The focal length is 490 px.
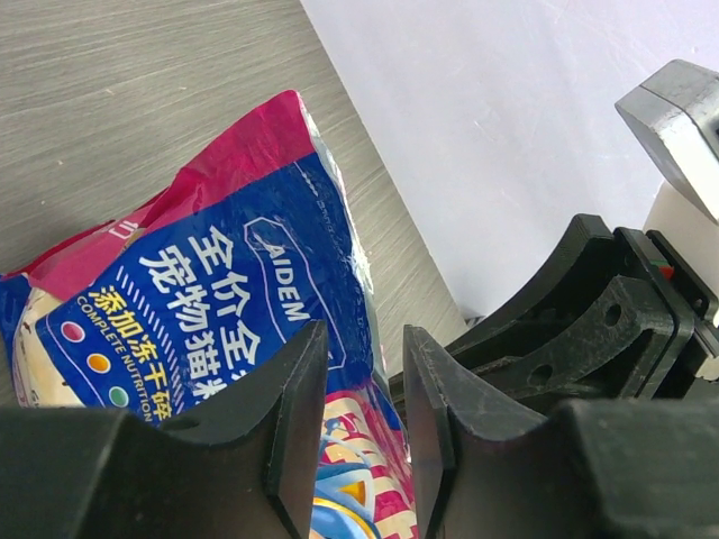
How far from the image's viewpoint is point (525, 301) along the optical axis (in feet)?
0.650

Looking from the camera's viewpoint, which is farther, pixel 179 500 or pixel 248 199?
pixel 248 199

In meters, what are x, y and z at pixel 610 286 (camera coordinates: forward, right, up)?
(0.156, 0.082, -0.006)

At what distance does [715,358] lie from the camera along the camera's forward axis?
0.443 ft

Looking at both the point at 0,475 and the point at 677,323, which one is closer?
the point at 0,475

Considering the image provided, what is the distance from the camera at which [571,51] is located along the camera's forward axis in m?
0.558

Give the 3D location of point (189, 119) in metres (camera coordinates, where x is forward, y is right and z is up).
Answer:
(0.488, -0.169, 0.150)

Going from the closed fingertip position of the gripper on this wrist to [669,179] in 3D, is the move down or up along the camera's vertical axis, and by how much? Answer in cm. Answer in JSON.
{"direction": "up", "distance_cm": 5.2}

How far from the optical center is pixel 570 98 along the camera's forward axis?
1.916 ft

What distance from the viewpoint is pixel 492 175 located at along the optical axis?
686 millimetres

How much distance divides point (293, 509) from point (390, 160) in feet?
2.335

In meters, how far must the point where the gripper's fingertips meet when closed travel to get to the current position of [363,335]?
0.033

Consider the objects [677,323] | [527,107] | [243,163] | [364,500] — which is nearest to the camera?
[677,323]

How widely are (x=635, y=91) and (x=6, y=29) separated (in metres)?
0.450

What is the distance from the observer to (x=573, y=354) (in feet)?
0.529

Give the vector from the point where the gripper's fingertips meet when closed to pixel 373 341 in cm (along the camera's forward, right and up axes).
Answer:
(2.9, 0.5, -0.8)

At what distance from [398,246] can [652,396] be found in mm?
545

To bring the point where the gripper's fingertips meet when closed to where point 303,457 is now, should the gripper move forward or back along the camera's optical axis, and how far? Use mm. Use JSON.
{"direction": "back", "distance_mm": 56}

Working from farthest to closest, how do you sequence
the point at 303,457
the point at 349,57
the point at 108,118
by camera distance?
the point at 349,57, the point at 108,118, the point at 303,457

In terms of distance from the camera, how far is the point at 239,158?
0.177 metres

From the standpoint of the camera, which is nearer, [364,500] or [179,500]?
[179,500]

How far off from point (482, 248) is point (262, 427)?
719 mm

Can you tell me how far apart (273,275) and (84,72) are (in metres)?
0.347

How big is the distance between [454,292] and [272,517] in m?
0.780

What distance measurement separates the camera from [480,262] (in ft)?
2.528

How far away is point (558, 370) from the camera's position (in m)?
0.164

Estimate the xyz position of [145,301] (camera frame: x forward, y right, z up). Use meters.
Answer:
(0.222, -0.097, -0.014)
